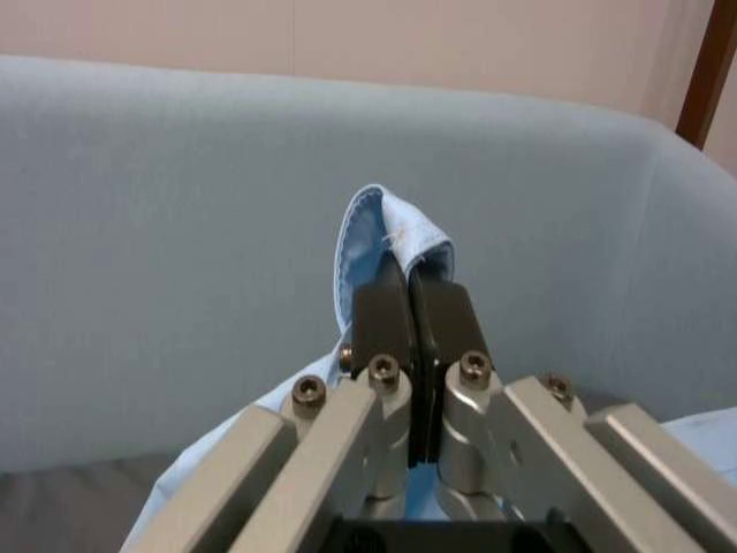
How far away does the spot at (496, 89) sit from the point where this was shot? A rough figure will do. Reply in plain English. Answer: The distance from the camera to the spot at (496, 89) is 0.65 m.
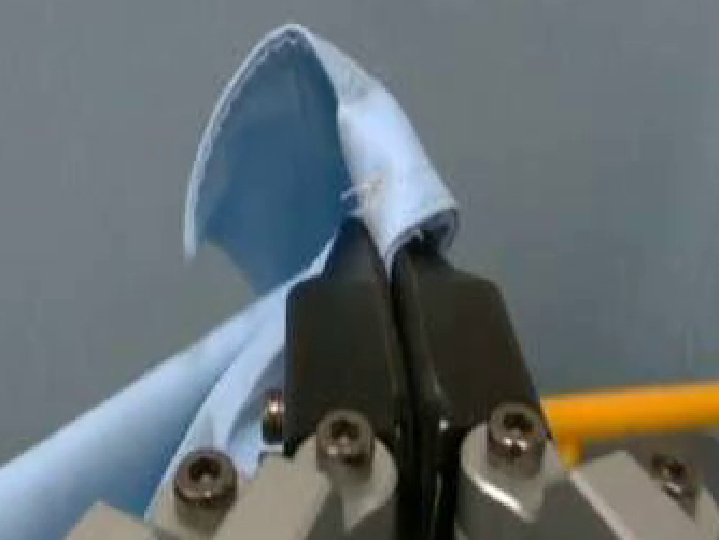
How far away does the spot at (522, 470) sit from the point where this was shot? A rough figure will do. Reply in plain English. Answer: The distance from the camera to the spot at (522, 470) is 0.10 m.
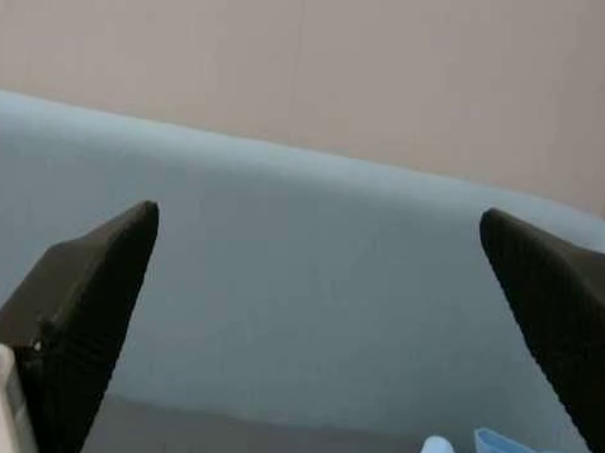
How far away does the spot at (336, 239) sit from the point where this was shot? A rough figure will do. Reply in plain English. Answer: The distance from the camera to the spot at (336, 239) is 0.74 m.
